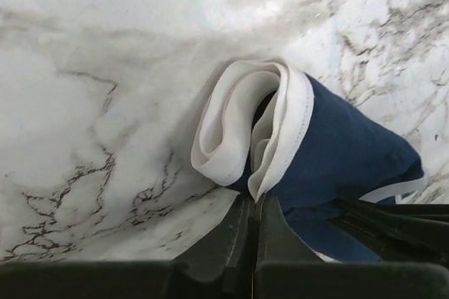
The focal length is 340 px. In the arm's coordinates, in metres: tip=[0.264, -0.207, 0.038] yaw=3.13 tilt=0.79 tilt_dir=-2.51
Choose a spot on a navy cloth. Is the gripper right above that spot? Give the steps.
Navy cloth: pixel (350, 156)
Where the gripper would land: (229, 182)
Error right in the image ≈ 0.060 m
Error up in the image ≈ 0.006 m
Image right, in the arm's axes = (cos(yaw), sin(yaw)) = (cos(3.13), sin(3.13)) = (-1.000, 0.012)
Image up, in the arm's axes = (-sin(yaw), cos(yaw)) = (-0.012, -1.000)
Move = error right × image right + error up × image up = 0.060 × (-1.000, 0.012) + 0.006 × (-0.012, -1.000) = (-0.060, -0.005) m
New position = tip + move = (0.264, -0.207) + (-0.060, -0.005) = (0.204, -0.212) m
Length of the move = √((-0.060)² + (-0.005)²) = 0.060 m
Lined up (within 0.02 m)? 0.060 ≥ 0.02, so no
